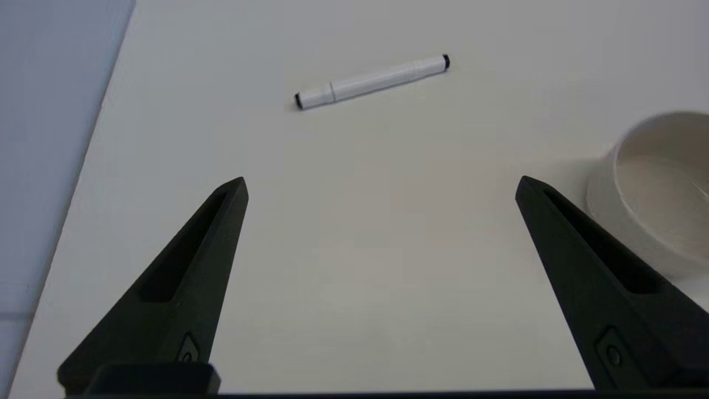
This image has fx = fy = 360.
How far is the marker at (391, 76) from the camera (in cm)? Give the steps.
Physical span: about 15.6 cm
Opposite edges: (295, 101), (449, 62)
Span in the image = sqrt((449 - 295)^2 + (101 - 62)^2) = 159 px
Depth = focal length * physical span / span in the image = 360 * 15.6 / 159 = 35.3 cm
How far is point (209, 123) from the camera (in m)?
0.358
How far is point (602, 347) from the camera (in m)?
0.079
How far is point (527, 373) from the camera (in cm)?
24.8
